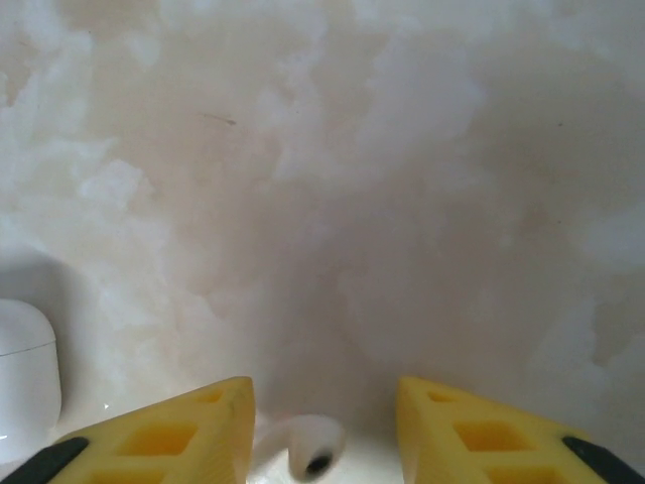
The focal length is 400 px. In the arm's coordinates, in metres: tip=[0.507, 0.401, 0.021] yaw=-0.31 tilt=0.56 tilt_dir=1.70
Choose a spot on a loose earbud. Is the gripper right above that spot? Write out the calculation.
Loose earbud: pixel (307, 450)
Going straight down, the gripper lands at: (330, 390)
Error right in the image: about -0.006 m
Error up in the image: about -0.015 m
Image right, in the arm's axes = (cos(yaw), sin(yaw)) = (cos(-0.31), sin(-0.31)) = (0.952, -0.305)
Image up, in the arm's axes = (-sin(yaw), cos(yaw)) = (0.305, 0.952)
Move = error right * image right + error up * image up = -0.006 * (0.952, -0.305) + (-0.015) * (0.305, 0.952) = (-0.010, -0.012) m
New position = tip + move = (0.507, 0.401) + (-0.010, -0.012) = (0.497, 0.389) m
Distance to move = sqrt((-0.010)^2 + (-0.012)^2) = 0.016 m
Lined up (within 0.02 m)? 0.016 < 0.02, so yes
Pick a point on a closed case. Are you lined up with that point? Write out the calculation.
Closed case: pixel (25, 367)
Going straight down, the gripper lands at: (330, 390)
Error right in the image: about -0.078 m
Error up in the image: about 0.004 m
Image right, in the arm's axes = (cos(yaw), sin(yaw)) = (cos(-0.31), sin(-0.31)) = (0.952, -0.305)
Image up, in the arm's axes = (-sin(yaw), cos(yaw)) = (0.305, 0.952)
Move = error right * image right + error up * image up = -0.078 * (0.952, -0.305) + 0.004 * (0.305, 0.952) = (-0.073, 0.028) m
New position = tip + move = (0.507, 0.401) + (-0.073, 0.028) = (0.434, 0.429) m
Distance to move = sqrt((-0.073)^2 + 0.028^2) = 0.078 m
Lined up (within 0.02 m)? 0.078 >= 0.02, so no
